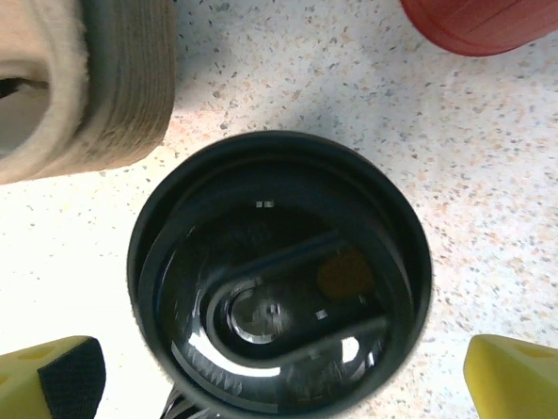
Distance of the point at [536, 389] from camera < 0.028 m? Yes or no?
no
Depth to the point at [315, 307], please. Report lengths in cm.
9.1 cm or so.
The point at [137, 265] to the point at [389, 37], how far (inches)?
The distance is about 6.7 in.
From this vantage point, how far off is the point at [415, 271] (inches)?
3.8 in or so.
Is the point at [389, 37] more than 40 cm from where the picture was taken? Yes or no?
no
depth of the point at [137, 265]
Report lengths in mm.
I'd estimate 100 mm.
